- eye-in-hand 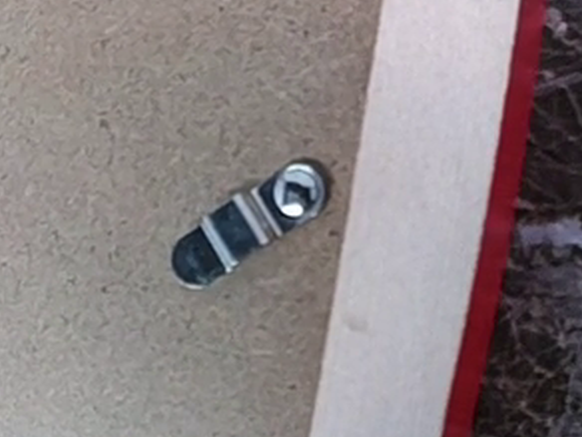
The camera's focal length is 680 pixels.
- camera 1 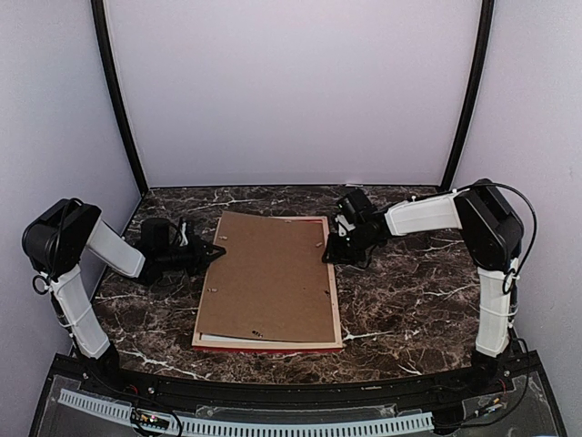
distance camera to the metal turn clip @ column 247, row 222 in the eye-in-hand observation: 9.4 cm.
